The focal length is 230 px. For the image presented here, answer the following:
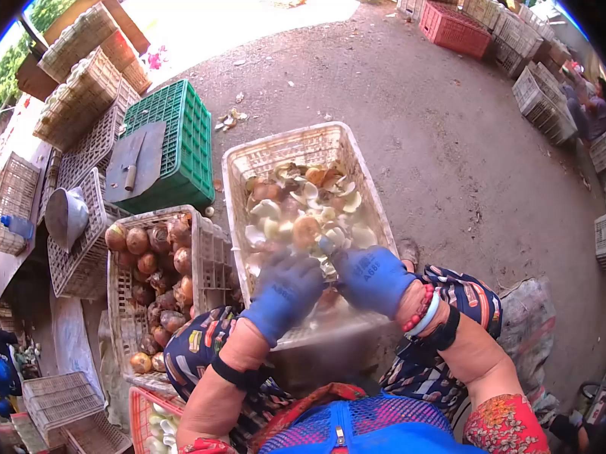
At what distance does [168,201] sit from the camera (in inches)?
28.61

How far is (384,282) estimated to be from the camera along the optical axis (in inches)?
11.35

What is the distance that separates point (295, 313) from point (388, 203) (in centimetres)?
66.8

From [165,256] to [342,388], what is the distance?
59.5cm

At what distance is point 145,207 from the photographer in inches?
27.84

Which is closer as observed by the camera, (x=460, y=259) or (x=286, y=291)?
(x=286, y=291)

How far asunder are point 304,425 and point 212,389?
0.454ft

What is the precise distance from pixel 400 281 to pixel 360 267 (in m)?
0.06

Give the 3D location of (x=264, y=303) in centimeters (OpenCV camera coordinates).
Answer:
(-5.1, 10.2, 29.7)

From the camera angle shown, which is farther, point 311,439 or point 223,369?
point 223,369

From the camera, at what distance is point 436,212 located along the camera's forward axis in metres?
0.82

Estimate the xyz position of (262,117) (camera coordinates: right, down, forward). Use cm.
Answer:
(-18.2, -50.5, 97.7)

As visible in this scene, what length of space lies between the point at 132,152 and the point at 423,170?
3.697ft

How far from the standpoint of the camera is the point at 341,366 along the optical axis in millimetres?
661

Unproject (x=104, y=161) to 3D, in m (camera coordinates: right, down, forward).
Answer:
(-0.835, -0.300, 0.694)

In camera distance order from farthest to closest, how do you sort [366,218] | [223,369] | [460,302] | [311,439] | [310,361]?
[310,361], [366,218], [460,302], [223,369], [311,439]

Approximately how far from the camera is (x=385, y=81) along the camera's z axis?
1.03m

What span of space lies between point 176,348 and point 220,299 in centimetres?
35.9

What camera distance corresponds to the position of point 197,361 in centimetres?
29.8

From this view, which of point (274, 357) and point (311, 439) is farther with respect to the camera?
point (274, 357)

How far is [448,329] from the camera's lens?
24.6cm

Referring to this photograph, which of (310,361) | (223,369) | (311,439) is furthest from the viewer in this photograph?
(310,361)

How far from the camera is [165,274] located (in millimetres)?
621
